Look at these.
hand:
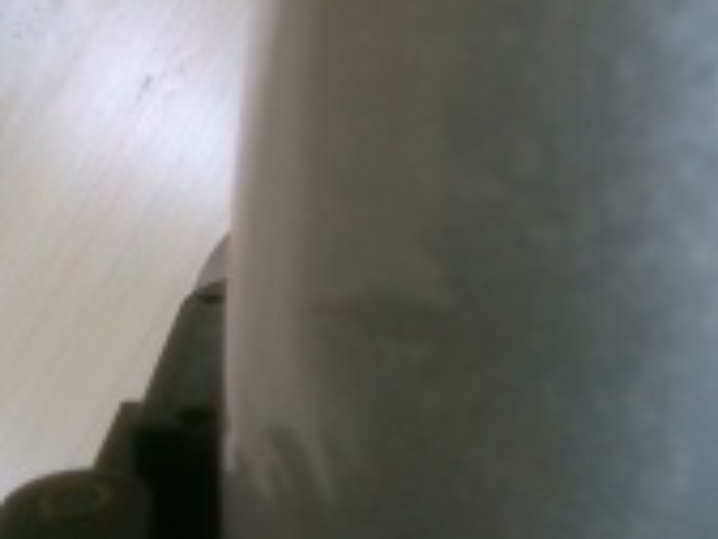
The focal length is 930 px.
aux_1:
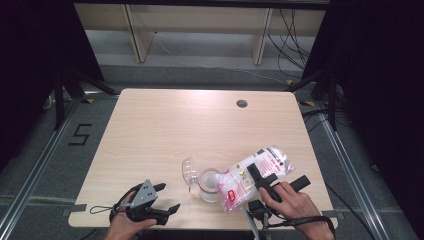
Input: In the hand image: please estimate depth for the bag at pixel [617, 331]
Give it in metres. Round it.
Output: Somewhere near 0.06 m.
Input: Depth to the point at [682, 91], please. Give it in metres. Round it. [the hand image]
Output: Around 0.05 m.
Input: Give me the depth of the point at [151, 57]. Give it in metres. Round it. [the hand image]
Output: 0.27 m or so.
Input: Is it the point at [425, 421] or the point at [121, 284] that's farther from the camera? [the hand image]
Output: My answer is the point at [121, 284].
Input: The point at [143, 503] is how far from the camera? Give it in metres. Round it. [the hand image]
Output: Around 0.07 m.
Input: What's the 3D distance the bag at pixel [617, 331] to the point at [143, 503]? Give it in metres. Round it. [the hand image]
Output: My estimate is 0.04 m.
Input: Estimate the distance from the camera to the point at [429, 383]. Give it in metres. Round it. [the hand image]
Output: About 0.06 m from the camera.
